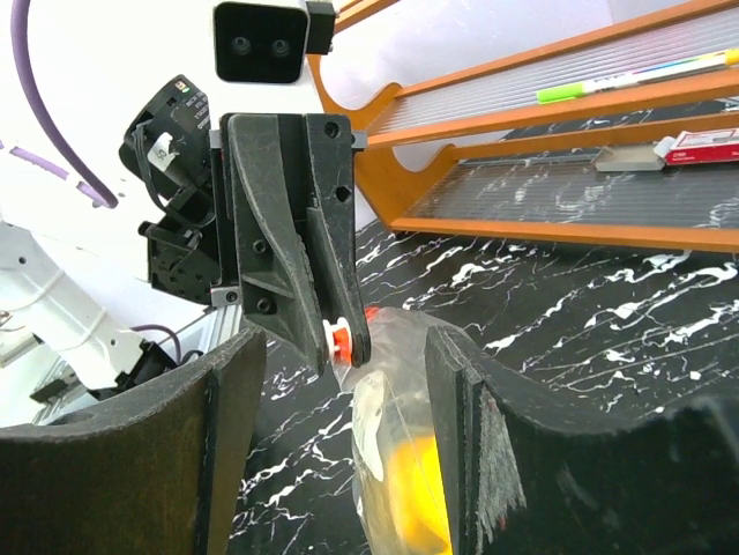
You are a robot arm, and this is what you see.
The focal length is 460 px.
Estimate the camera's range to the spot at (452, 28).
651 mm

Tell which is farther away: the spot at (604, 385) or the spot at (25, 338).
The spot at (25, 338)

Between the spot at (334, 206) and the spot at (453, 257), which is further from where the shot was taken?
The spot at (453, 257)

Measured from the camera, is the spot at (95, 421) farther than the spot at (676, 42)?
No

Please determine how far apart the spot at (95, 421) and the spot at (334, 206) are.
150 mm

